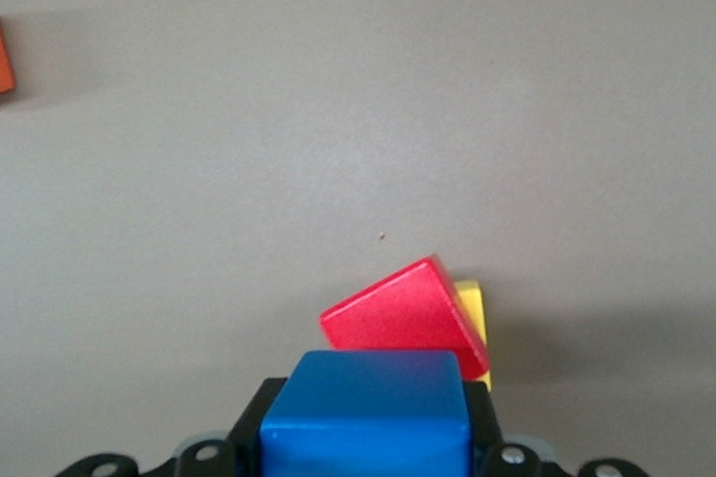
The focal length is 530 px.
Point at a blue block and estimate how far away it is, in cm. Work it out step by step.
Location: (365, 432)
Endpoints: (262, 446), (471, 446)
Apparent span = 471 − 262 = 209 px
Physical span ≈ 4.8 cm
Distance = focal length × physical span ÷ apparent span = 530 × 4.8 ÷ 209 = 12.2 cm
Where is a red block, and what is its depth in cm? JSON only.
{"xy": [411, 310], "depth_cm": 19.9}
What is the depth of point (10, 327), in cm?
31.6
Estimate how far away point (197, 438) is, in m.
0.121
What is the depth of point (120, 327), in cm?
31.0
